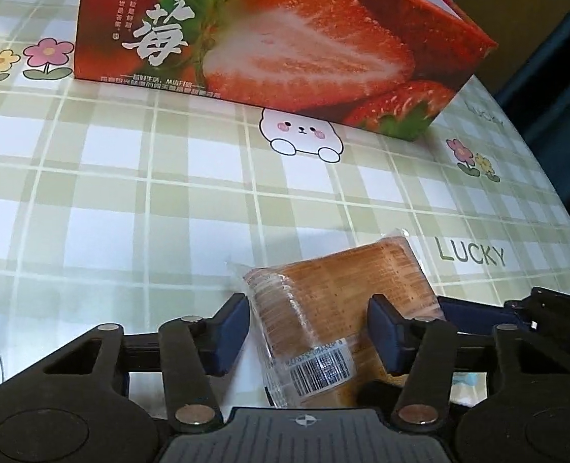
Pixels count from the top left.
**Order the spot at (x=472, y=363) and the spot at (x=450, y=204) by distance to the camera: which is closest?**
the spot at (x=472, y=363)

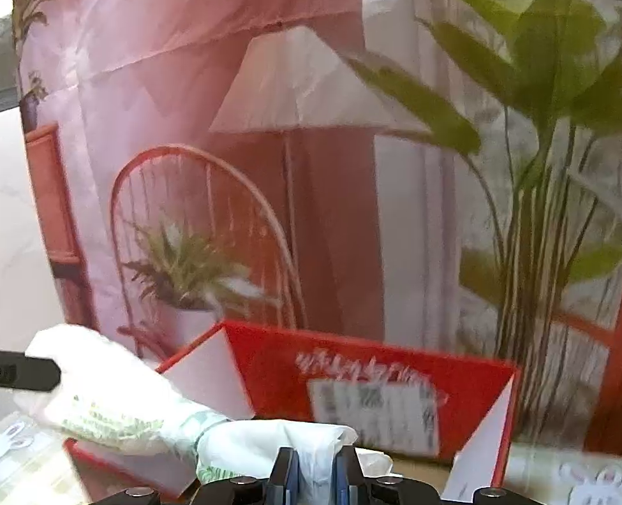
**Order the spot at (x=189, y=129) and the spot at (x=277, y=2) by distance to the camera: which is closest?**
the spot at (x=277, y=2)

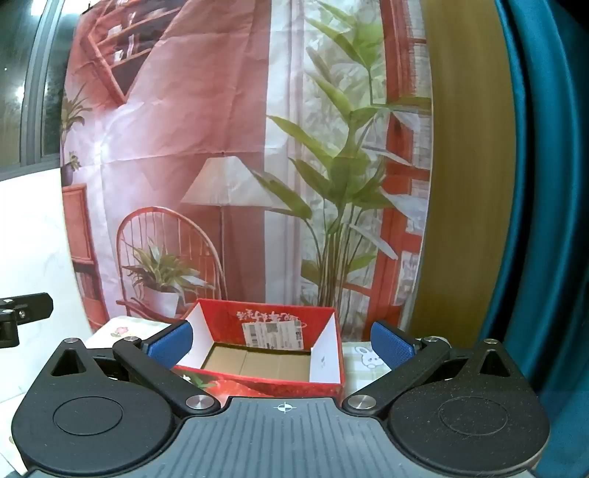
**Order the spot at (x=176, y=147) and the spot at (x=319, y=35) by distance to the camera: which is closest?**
the spot at (x=319, y=35)

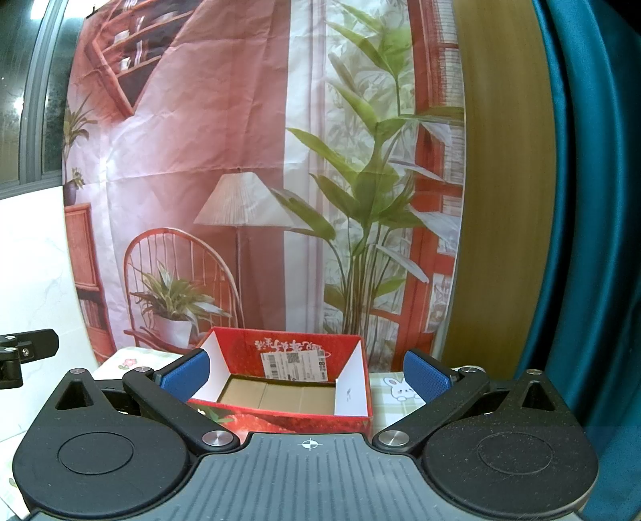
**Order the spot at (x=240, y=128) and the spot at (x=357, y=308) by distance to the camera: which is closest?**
the spot at (x=240, y=128)

